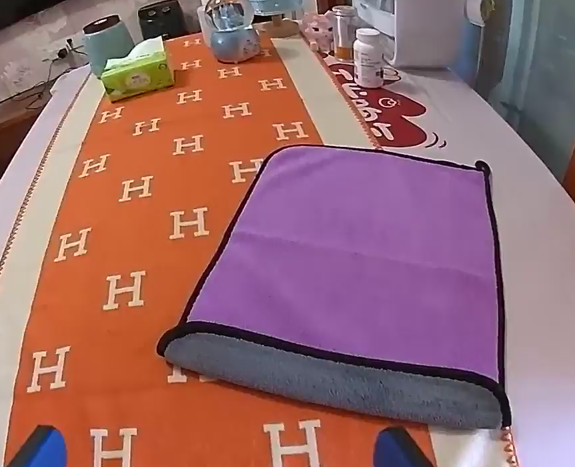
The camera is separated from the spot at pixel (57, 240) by 46.5 cm.
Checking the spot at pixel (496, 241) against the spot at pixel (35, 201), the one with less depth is the spot at pixel (496, 241).
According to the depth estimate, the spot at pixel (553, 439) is 26.4 cm from the camera.
